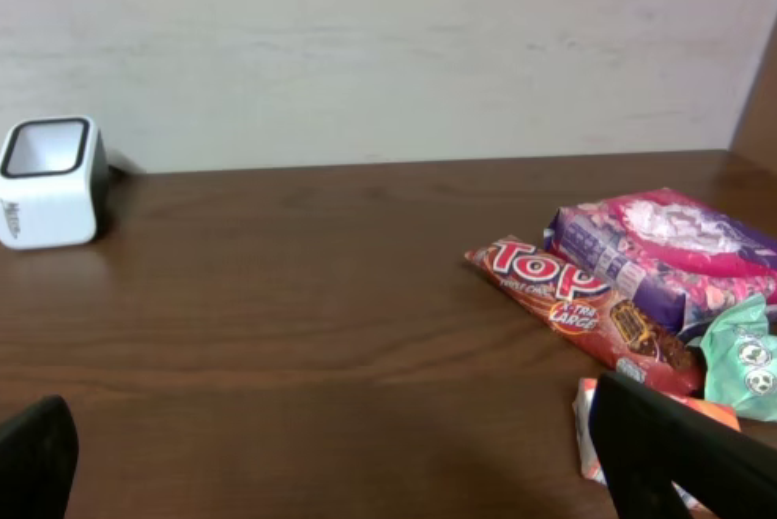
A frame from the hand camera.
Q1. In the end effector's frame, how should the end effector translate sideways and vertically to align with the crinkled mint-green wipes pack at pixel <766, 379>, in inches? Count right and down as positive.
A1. (9.4, 4.2)

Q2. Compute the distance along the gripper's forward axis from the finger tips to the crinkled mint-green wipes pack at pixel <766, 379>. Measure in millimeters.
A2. 146

